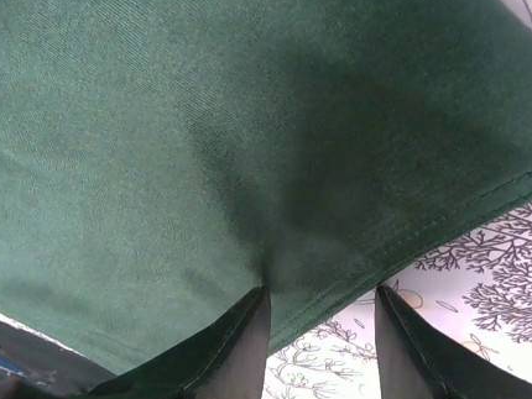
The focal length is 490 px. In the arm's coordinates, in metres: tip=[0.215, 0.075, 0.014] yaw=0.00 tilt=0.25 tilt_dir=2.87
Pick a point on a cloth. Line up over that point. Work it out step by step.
Cloth: at (181, 121)
Spot straight below the gripper: (321, 296)
Error right in the picture ~ -0.035 m
Error up in the picture ~ 0.056 m
Picture right, in the arm's axes = (cos(yaw), sin(yaw)) = (cos(0.00), sin(0.00)) = (1.000, 0.000)
Picture up, in the arm's axes = (-sin(yaw), cos(yaw)) = (0.000, 1.000)
Move = error right * picture right + error up * picture up = -0.035 * (1.000, 0.000) + 0.056 * (0.000, 1.000) = (-0.035, 0.056) m
New position = tip + move = (0.215, 0.075) + (-0.035, 0.056) = (0.180, 0.131) m
Distance to move = sqrt((-0.035)**2 + 0.056**2) = 0.066 m
Lined up to begin with (within 0.02 m)? 0.066 >= 0.02, so no
